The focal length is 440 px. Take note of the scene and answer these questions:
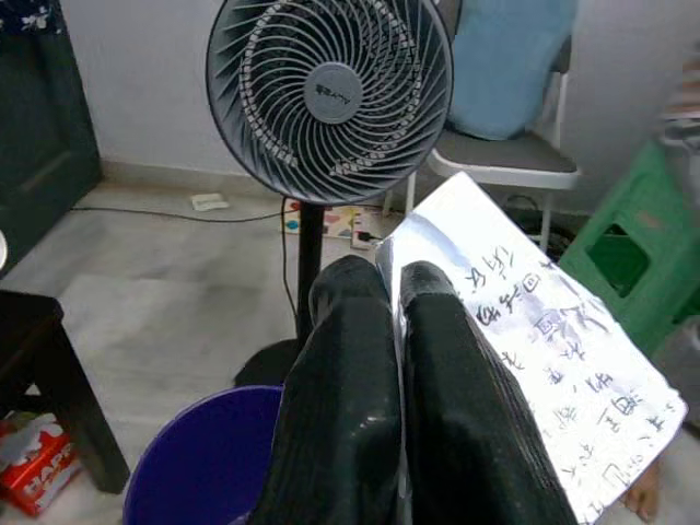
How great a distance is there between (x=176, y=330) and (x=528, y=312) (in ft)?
3.423

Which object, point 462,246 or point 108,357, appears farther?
point 108,357

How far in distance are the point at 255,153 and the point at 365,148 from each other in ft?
0.405

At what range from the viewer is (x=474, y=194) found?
11.2cm

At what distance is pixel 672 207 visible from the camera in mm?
887

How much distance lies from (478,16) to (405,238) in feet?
4.019

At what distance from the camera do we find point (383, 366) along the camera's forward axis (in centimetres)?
6.2

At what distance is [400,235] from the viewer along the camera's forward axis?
10.8 cm

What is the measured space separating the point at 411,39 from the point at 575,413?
0.435m

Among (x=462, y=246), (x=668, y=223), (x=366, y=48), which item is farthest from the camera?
(x=668, y=223)

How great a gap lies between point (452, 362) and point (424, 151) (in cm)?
46.4

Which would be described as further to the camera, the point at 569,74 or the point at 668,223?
the point at 569,74

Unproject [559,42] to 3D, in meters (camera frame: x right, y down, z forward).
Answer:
(0.548, -0.564, 1.153)

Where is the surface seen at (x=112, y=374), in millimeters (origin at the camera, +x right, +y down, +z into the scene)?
(-491, 239, 931)

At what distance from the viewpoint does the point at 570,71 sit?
130.4 cm

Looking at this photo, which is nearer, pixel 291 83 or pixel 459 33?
pixel 291 83

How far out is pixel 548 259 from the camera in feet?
0.371

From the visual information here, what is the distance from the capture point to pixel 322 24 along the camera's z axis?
0.439 meters

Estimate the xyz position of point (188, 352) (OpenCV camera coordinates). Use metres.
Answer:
(-0.356, 0.208, 0.998)

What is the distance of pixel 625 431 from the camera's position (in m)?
0.106

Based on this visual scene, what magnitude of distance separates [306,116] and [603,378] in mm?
429

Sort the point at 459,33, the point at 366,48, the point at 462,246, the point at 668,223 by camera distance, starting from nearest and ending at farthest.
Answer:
the point at 462,246 → the point at 366,48 → the point at 668,223 → the point at 459,33

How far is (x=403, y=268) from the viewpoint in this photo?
3.79 inches
